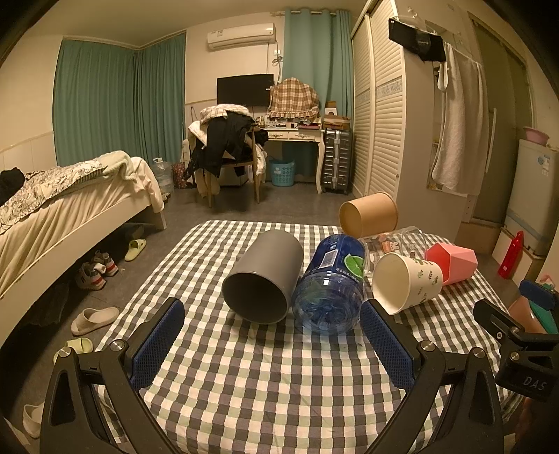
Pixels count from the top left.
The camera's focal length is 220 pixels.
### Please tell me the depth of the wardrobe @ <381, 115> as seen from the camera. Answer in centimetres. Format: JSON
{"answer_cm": 139}

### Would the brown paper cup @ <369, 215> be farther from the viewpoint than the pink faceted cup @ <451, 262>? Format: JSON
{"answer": true}

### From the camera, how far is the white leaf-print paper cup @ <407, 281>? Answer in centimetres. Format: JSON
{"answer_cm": 19}

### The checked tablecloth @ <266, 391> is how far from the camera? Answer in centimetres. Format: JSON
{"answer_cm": 15}

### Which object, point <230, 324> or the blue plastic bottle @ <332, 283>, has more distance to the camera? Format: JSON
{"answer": "point <230, 324>"}

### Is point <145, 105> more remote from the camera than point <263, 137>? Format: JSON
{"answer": true}

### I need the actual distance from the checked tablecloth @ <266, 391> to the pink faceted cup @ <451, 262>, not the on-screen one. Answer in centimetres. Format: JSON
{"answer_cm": 28}

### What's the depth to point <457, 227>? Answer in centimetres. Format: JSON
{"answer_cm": 112}

